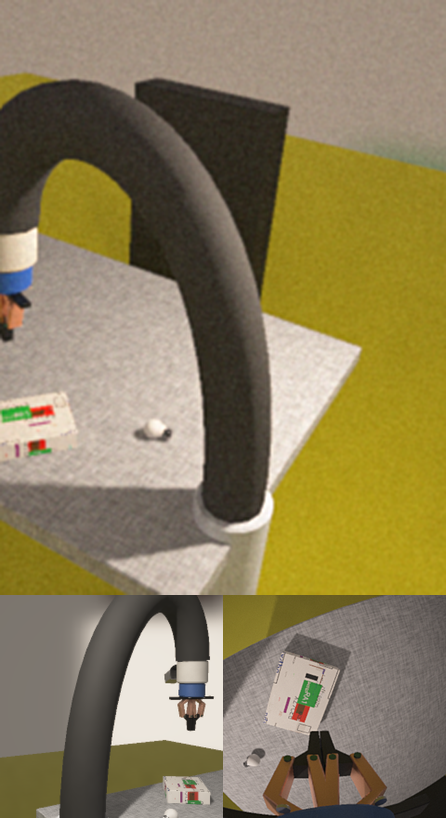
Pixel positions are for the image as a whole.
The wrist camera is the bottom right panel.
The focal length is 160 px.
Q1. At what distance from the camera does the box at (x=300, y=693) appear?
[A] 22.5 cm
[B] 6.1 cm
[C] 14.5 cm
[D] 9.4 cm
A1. A

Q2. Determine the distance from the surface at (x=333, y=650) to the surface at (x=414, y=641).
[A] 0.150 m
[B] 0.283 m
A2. A

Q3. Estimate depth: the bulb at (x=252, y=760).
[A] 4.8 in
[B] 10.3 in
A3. B

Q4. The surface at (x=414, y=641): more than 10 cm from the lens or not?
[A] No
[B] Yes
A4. B

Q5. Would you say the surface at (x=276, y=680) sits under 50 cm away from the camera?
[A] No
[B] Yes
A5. B

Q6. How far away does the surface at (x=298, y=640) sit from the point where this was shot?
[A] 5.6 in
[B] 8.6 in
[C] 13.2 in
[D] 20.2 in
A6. B

